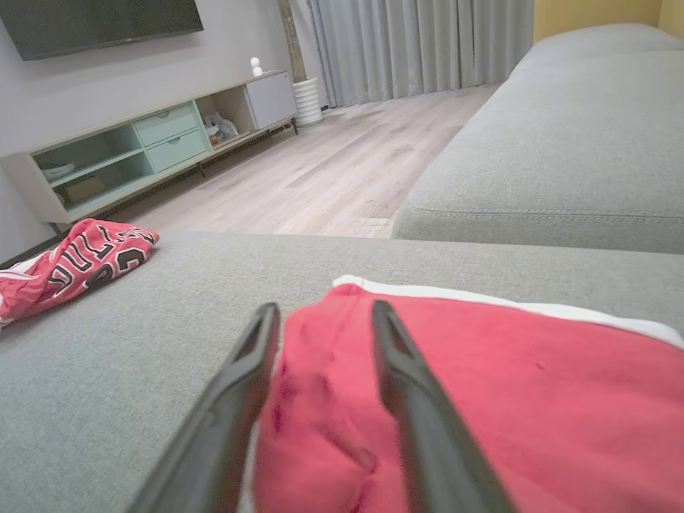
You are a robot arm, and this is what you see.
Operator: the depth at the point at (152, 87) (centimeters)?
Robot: 229.3
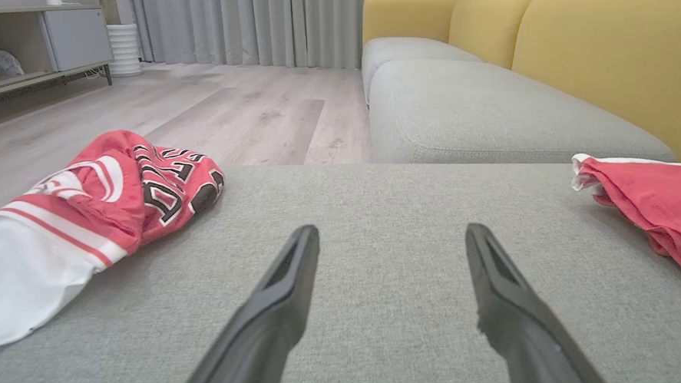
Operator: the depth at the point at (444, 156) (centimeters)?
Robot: 63.9
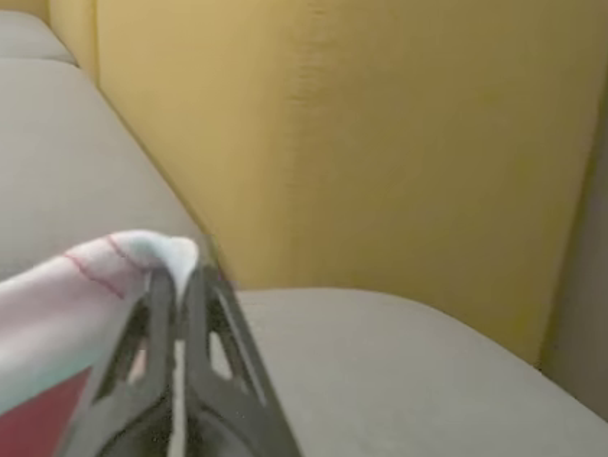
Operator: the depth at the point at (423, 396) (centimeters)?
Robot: 39.1
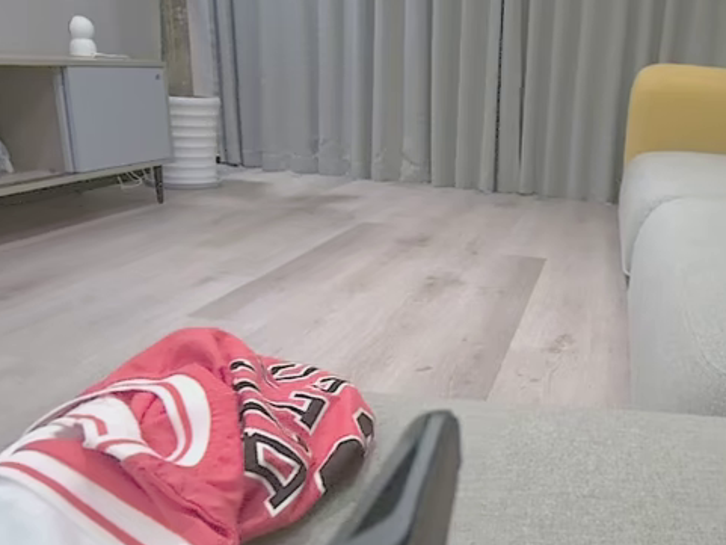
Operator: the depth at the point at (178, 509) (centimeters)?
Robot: 29.3
